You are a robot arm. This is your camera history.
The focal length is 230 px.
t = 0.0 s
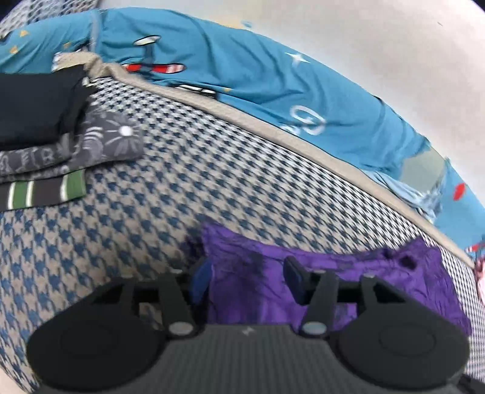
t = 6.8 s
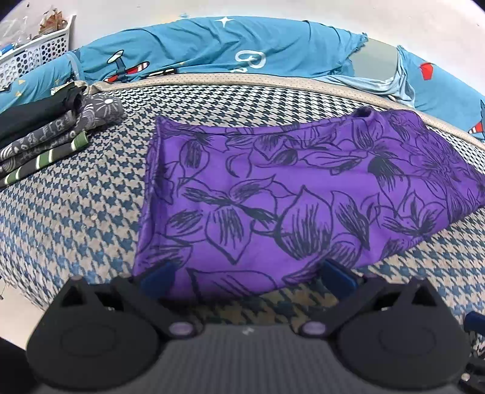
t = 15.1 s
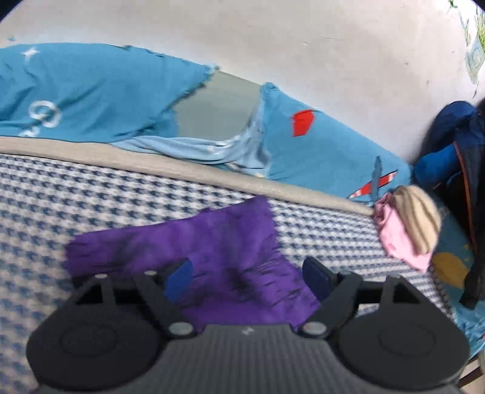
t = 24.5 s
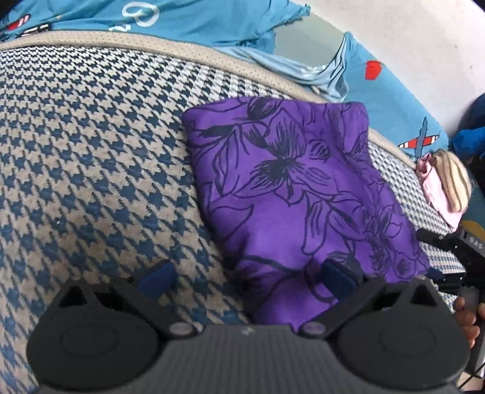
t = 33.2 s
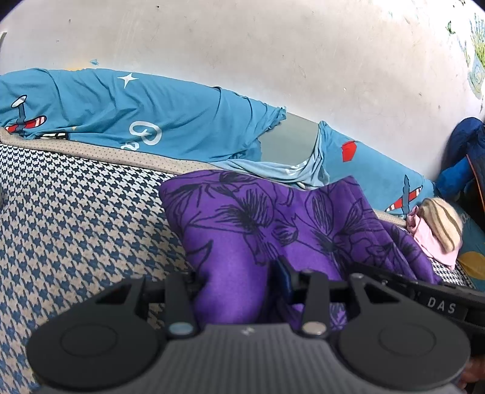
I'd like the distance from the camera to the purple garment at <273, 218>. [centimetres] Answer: 18.4cm
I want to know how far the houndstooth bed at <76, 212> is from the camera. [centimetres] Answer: 26.9cm
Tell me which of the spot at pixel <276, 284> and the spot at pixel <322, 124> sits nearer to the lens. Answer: the spot at pixel <276, 284>
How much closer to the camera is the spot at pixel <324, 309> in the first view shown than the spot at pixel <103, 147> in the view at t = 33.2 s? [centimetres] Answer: 31.8cm
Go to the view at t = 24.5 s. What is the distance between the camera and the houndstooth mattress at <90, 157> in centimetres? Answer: 16.5cm
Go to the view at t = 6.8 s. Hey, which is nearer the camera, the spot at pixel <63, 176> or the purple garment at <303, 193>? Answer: the purple garment at <303, 193>
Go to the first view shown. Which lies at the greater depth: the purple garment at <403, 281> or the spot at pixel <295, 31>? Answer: the spot at pixel <295, 31>
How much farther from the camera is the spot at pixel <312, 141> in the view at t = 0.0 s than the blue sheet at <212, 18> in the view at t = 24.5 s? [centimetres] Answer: 15.1cm
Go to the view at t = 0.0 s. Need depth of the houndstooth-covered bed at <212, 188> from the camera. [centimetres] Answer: 29.6cm
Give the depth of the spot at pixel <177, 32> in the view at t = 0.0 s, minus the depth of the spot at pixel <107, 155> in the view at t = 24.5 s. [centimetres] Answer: 18.7cm
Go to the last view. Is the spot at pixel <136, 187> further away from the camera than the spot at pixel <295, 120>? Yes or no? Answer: no
